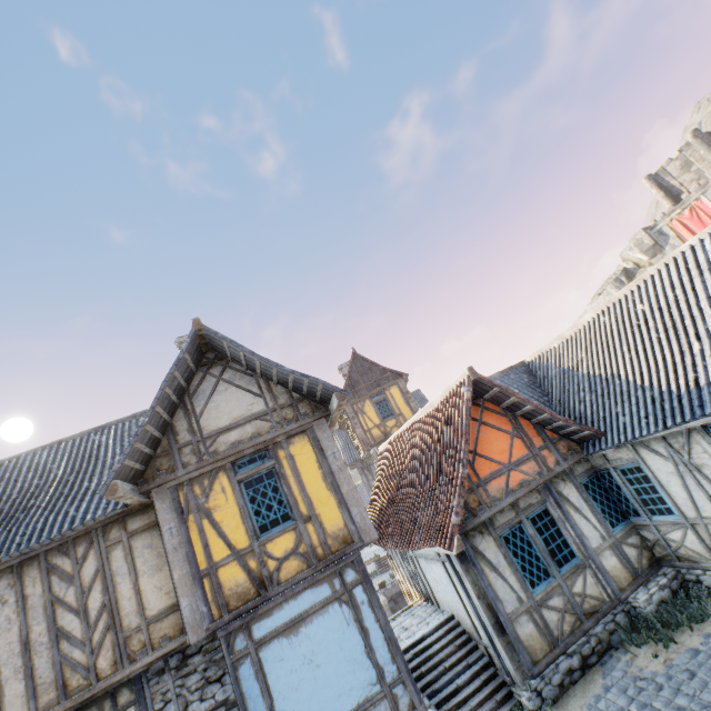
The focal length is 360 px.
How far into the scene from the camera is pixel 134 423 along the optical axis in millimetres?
10578

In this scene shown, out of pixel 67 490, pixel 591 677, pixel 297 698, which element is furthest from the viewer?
pixel 67 490

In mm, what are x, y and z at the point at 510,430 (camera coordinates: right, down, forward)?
(3852, 1864, 8836)

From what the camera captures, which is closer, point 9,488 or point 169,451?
point 169,451

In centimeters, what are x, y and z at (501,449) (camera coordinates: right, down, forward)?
(352, 226, 857)

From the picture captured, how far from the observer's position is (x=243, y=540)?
750 centimetres

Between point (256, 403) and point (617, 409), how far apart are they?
28.3 feet

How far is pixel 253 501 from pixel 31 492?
571 cm

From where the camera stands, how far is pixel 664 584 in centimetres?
786

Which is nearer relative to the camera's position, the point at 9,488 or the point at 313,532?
the point at 313,532

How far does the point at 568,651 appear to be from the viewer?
733 centimetres

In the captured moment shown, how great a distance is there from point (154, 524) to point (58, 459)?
3.99 meters

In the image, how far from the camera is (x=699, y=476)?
23.5 ft

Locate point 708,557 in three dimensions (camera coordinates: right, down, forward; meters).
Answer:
(7.46, 4.26, 7.52)

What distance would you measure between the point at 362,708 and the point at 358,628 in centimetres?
119

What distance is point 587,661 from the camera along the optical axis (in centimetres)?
723

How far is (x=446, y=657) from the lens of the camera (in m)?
8.13

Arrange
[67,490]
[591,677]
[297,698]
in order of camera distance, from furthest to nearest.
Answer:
[67,490] → [591,677] → [297,698]

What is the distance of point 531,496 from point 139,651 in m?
9.11

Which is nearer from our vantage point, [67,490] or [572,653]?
[572,653]

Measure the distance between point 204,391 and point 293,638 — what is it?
5518 millimetres

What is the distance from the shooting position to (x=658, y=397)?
290 inches

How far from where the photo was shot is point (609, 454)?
8.82 metres
